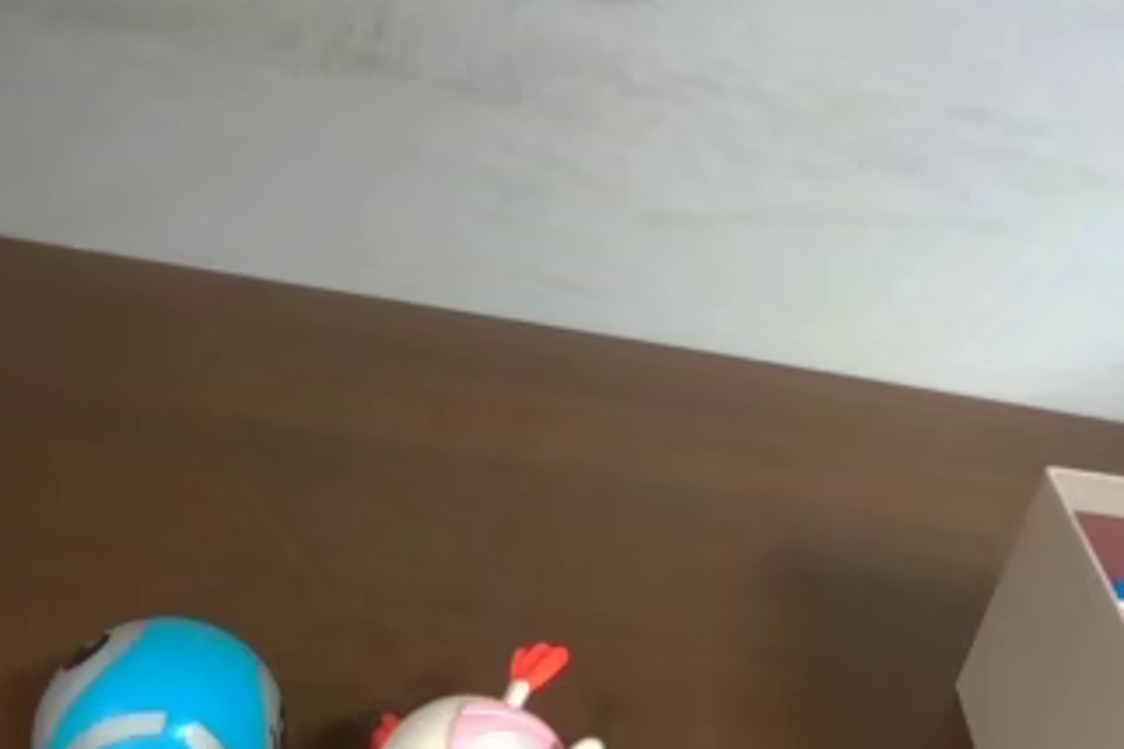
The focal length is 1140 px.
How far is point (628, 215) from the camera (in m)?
0.59
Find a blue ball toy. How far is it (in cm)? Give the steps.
Position in the image: (162, 712)
Edge pixels: (33, 735), (278, 735)
Span in the image = 278 − 33 = 245 px
Real span ≈ 5.6 cm
Distance = focal length × real span / span in the image = 1140 × 5.6 / 245 = 26.1 cm
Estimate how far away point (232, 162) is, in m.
0.59
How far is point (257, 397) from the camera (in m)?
0.51
